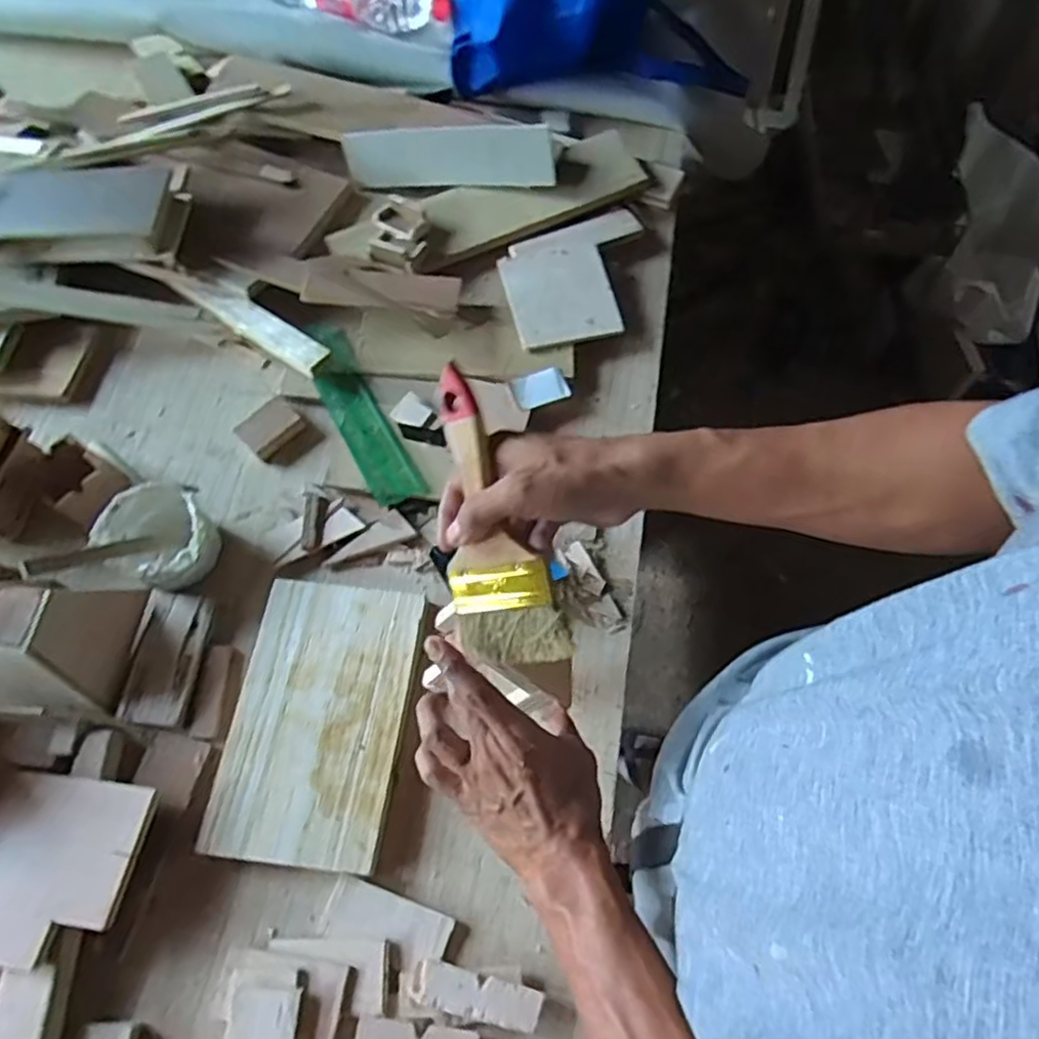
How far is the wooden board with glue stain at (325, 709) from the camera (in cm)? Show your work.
Edge pixels: (344, 584), (282, 866)
Physical size ≈ 24.8 cm
Size in pixels = sqrt((344 - 282)^2 + (866 - 584)^2) = 289 px
Focal length ≈ 690 px
Distance = focal length * physical size / size in pixels = 690 * 24.8 / 289 = 59.2 cm
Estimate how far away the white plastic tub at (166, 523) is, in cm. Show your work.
Edge pixels: (87, 538), (221, 537)
Physical size ≈ 12.7 cm
Size in pixels = sqrt((221 - 87)^2 + (538 - 537)^2) = 134 px
Distance = focal length * physical size / size in pixels = 690 * 12.7 / 134 = 65.4 cm
